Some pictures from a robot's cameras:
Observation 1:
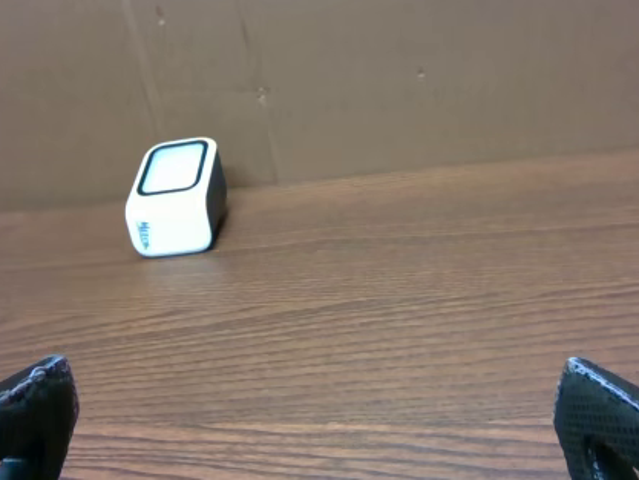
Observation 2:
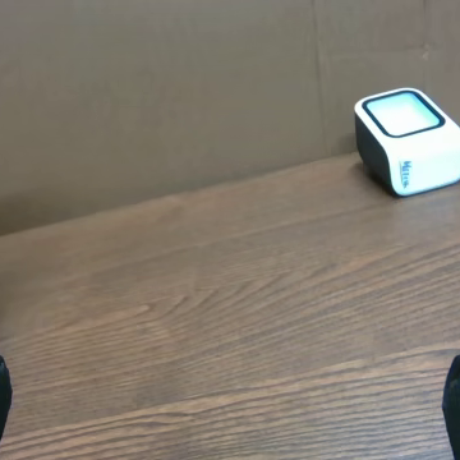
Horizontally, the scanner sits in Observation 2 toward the right.
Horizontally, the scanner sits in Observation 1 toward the left.
